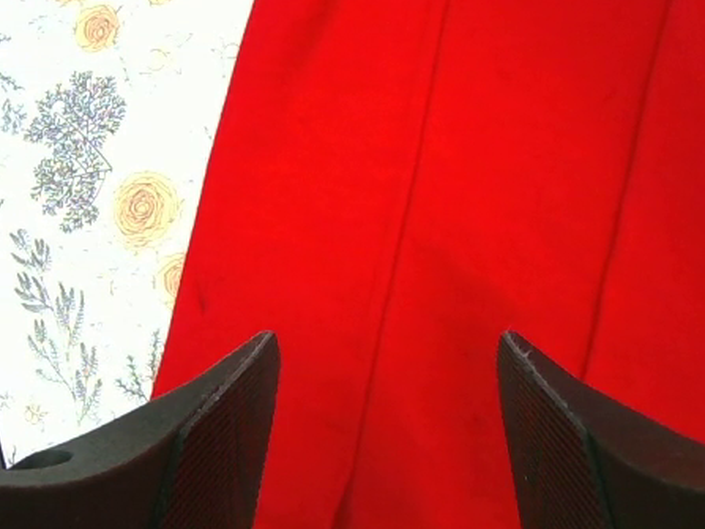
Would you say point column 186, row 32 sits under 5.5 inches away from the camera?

Nope.

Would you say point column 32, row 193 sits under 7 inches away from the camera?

Nope.

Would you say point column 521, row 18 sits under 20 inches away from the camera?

Yep.

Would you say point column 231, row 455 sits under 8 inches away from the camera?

Yep.

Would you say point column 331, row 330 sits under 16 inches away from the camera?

Yep.

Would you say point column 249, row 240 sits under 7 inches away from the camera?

Nope.

